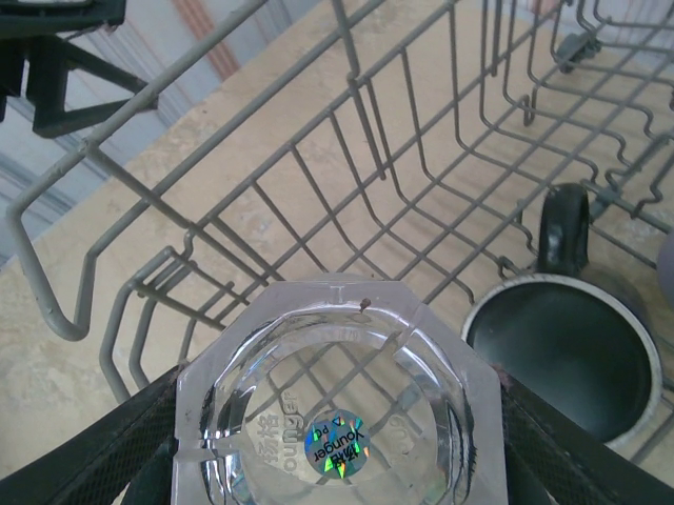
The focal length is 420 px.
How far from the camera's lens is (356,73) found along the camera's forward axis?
21.5 centimetres

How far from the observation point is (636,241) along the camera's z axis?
0.302m

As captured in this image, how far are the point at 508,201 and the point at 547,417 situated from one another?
30.3 centimetres

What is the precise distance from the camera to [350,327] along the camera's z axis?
0.088 meters

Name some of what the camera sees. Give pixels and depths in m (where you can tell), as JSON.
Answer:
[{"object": "black mug", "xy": [563, 351], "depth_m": 0.179}, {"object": "clear cup", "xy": [337, 405]}]

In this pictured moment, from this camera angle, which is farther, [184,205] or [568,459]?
[184,205]

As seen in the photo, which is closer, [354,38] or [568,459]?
[568,459]

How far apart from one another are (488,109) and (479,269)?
171mm

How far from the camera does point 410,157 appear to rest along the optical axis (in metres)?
0.399

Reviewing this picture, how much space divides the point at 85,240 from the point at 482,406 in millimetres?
507

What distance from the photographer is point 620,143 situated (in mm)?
310

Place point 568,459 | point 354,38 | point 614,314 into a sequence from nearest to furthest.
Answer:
1. point 568,459
2. point 614,314
3. point 354,38

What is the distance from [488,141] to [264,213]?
22.4 cm

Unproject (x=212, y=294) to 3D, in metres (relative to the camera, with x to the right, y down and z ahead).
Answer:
(-0.116, 0.042, 0.393)

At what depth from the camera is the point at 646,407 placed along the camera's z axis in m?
0.161

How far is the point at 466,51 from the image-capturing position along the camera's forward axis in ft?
1.444

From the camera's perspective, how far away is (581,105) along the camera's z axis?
0.363m

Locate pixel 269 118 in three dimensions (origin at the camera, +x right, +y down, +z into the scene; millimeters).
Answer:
(-75, -152, 477)
